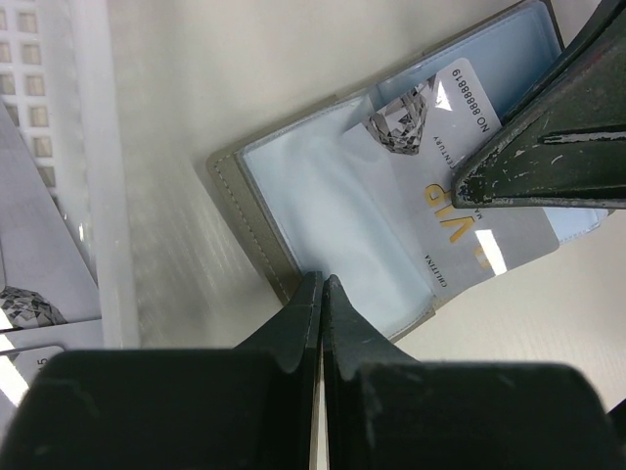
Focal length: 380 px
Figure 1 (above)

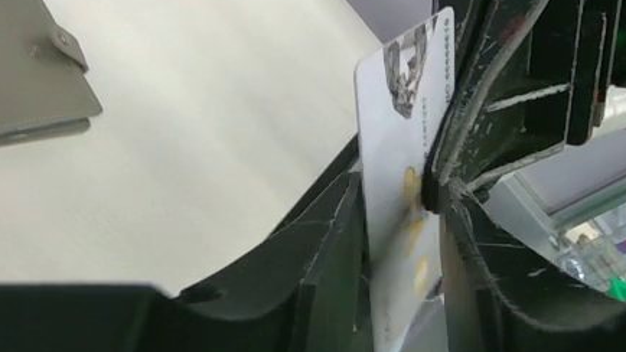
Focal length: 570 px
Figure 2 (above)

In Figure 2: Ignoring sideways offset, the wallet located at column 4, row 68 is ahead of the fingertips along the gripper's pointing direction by 15.9 cm.
